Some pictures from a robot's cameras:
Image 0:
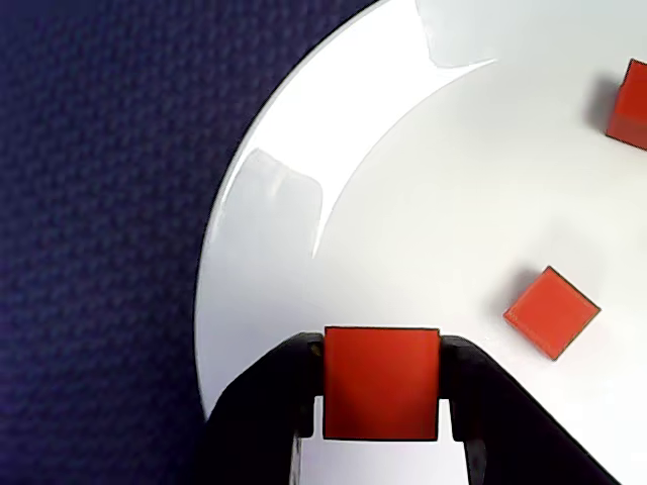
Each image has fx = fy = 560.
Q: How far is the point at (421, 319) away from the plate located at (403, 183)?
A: Approx. 5 cm
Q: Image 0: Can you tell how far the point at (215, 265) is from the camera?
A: Approx. 20 cm
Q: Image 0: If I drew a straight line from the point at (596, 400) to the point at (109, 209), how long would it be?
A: Approx. 20 cm
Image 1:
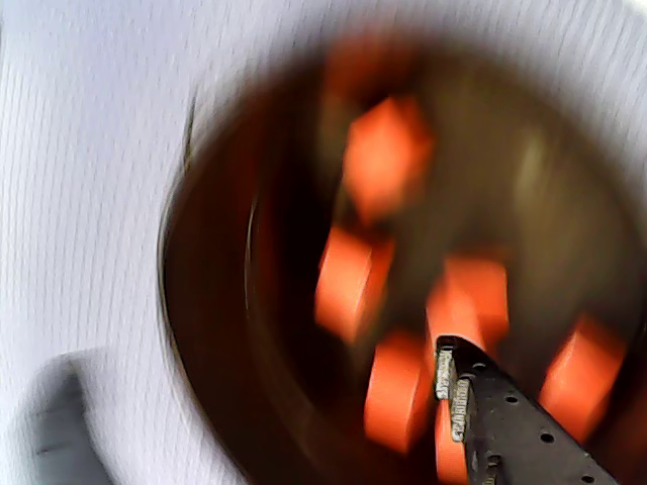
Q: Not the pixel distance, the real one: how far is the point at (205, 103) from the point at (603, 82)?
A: Approx. 19 cm
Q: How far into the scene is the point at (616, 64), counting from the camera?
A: Approx. 20 cm
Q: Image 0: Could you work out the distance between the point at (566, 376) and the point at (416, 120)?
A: Approx. 11 cm
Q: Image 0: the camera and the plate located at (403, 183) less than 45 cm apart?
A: Yes
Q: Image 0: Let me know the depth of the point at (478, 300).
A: Approx. 20 cm
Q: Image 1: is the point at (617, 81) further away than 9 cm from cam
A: Yes
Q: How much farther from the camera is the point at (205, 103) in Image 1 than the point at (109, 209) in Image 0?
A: 7 cm
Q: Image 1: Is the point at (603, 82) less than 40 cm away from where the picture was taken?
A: Yes
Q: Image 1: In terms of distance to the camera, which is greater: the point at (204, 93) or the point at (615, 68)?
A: The point at (204, 93)
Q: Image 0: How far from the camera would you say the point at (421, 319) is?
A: Approx. 20 cm
